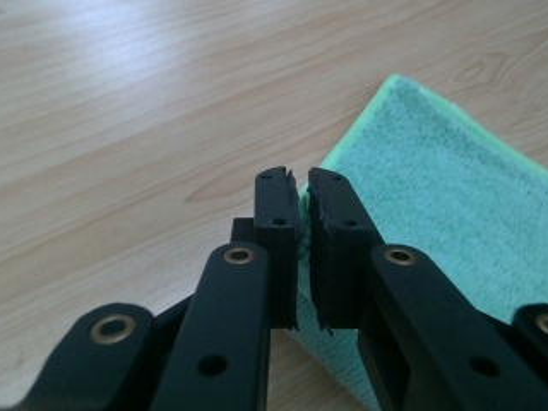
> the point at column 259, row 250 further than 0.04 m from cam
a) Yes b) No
a) Yes
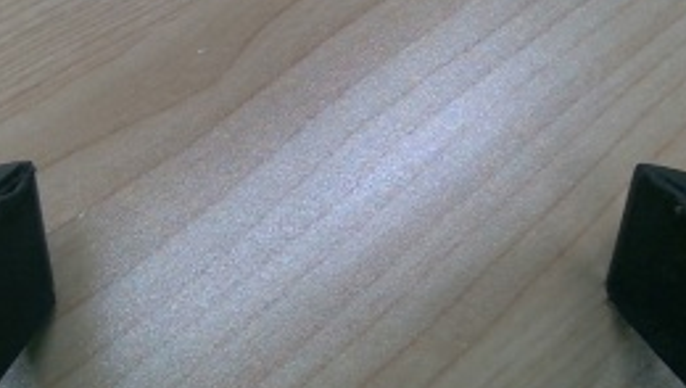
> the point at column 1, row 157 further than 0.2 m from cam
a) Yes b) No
b) No
